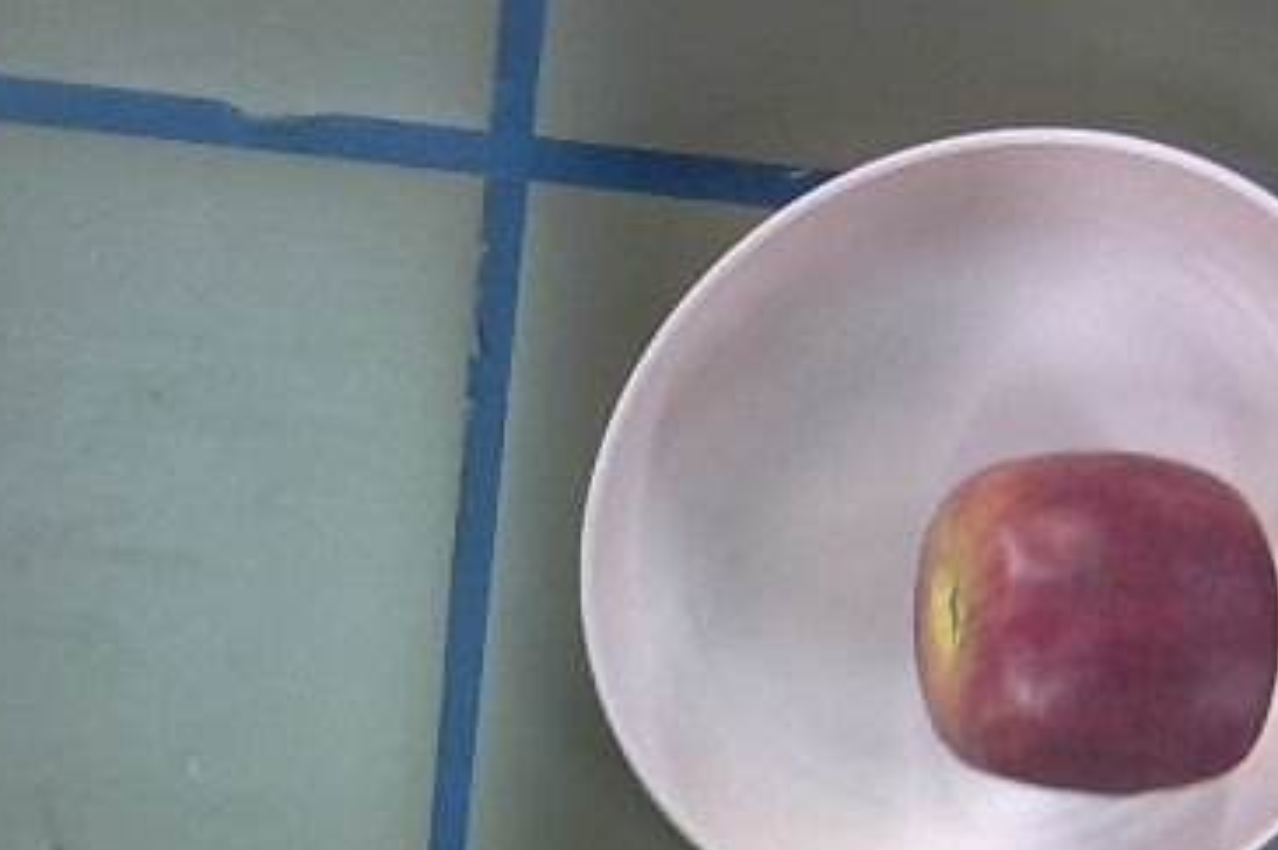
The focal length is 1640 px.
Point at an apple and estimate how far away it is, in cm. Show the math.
Position in the image: (1101, 617)
Edge pixels: (1097, 452), (1097, 792)
Span in pixels = 792 − 452 = 340 px
True span ≈ 7.0 cm
Distance = focal length × true span ÷ span in pixels = 1640 × 7.0 ÷ 340 = 33.8 cm
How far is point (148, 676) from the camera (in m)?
0.40
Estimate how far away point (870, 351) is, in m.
0.37
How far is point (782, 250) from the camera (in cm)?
34.4
